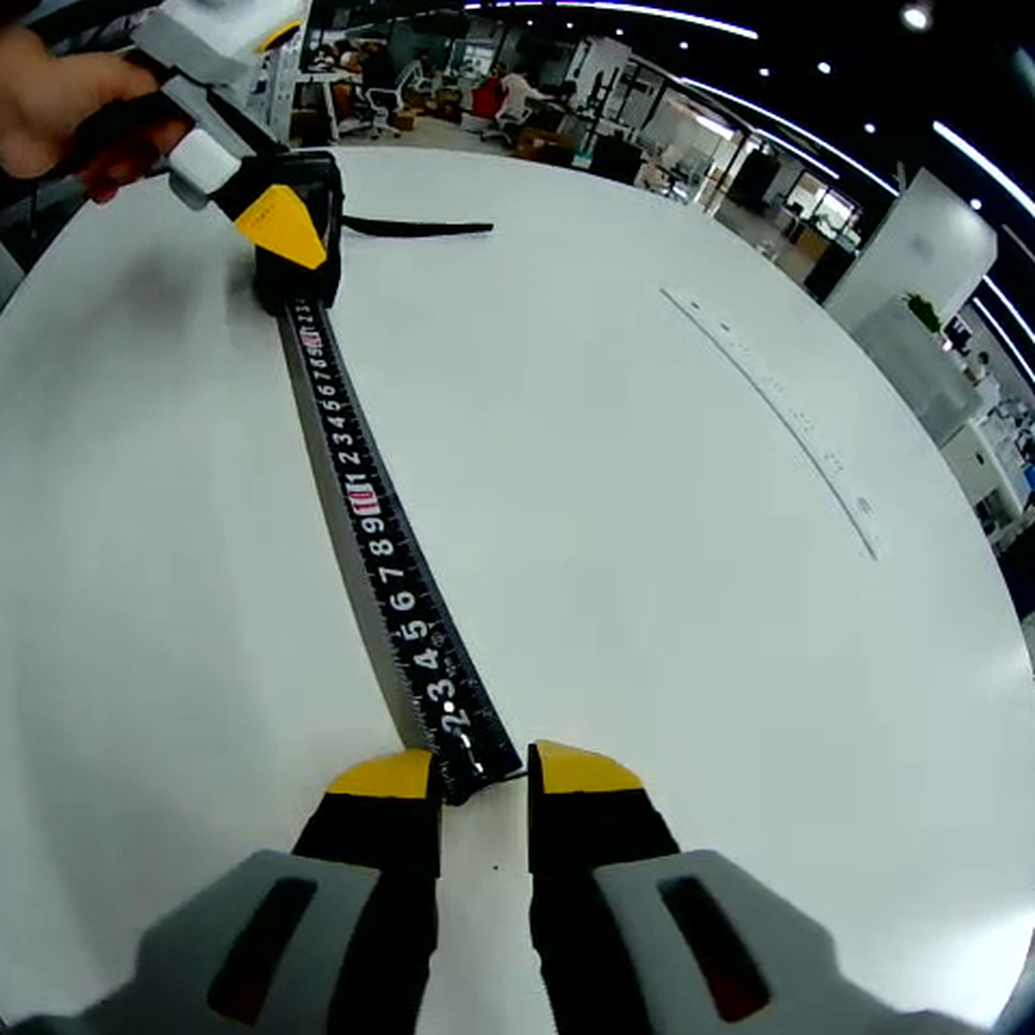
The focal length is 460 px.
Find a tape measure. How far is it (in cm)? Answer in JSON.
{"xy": [406, 615], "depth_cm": 13.5}
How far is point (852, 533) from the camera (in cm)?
24.9
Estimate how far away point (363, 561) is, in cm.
14.1
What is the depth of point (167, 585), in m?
0.13
